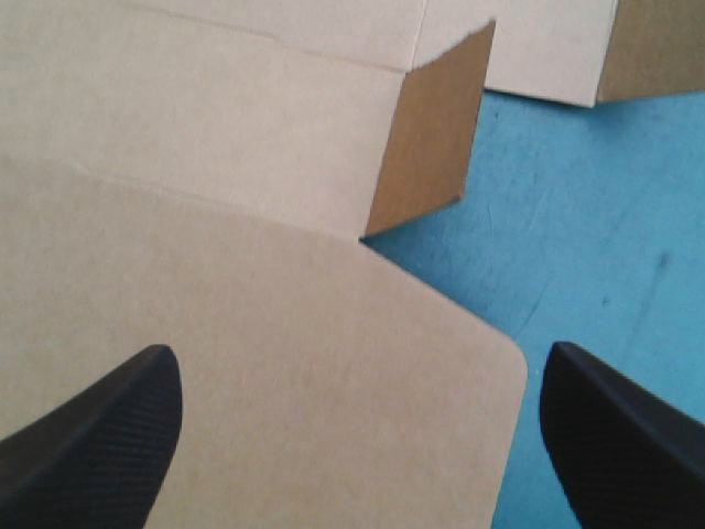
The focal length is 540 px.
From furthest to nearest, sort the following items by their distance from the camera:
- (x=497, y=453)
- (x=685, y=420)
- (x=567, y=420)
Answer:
1. (x=497, y=453)
2. (x=567, y=420)
3. (x=685, y=420)

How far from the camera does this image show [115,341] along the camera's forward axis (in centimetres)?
31.4

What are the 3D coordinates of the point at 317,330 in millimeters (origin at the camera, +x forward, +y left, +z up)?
(307, 19, -52)

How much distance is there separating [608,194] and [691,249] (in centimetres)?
5.2

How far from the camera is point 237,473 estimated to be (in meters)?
0.31

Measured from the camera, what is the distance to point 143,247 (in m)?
0.32

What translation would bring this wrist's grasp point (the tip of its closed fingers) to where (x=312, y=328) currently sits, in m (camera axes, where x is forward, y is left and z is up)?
(0.185, 0.023, -0.019)

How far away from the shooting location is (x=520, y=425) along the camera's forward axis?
0.983ft

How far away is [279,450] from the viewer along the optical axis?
0.30 metres

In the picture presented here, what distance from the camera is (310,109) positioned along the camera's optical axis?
12.37 inches

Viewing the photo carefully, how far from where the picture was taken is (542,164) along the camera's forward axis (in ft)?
1.00

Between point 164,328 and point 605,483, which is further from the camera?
point 164,328

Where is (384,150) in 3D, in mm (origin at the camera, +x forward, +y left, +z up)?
(311, -19, 51)

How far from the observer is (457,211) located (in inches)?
12.09

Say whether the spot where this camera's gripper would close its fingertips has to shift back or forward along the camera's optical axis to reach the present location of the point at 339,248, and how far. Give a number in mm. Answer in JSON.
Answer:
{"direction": "forward", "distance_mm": 187}

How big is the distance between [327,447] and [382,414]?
1.41 inches

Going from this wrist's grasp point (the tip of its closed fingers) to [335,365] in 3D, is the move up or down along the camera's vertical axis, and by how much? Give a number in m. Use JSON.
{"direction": "down", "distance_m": 0.039}

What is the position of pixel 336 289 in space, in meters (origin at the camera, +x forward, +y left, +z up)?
(0.308, 0.008, -0.029)

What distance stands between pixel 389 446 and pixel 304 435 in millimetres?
47

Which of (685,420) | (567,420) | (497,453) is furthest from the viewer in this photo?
(497,453)

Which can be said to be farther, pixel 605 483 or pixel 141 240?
pixel 141 240

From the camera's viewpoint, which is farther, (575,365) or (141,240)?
(141,240)

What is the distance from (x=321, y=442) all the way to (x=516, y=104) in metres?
0.22

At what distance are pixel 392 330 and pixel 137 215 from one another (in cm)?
16.2

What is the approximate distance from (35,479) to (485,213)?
266 millimetres

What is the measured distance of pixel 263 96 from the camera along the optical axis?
0.32 metres

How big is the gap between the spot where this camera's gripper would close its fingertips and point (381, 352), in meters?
0.19
